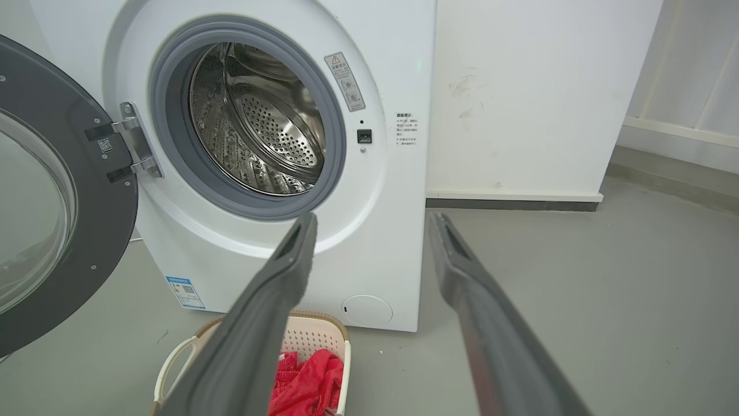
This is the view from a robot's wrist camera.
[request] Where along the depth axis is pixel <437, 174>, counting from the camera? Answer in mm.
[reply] 1080
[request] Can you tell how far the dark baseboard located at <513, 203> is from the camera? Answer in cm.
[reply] 109
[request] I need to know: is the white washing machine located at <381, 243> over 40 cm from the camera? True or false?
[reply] true
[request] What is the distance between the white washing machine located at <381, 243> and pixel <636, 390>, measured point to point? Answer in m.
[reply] 0.60
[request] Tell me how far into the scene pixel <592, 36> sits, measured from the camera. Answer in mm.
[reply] 793
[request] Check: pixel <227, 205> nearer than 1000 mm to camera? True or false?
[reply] true
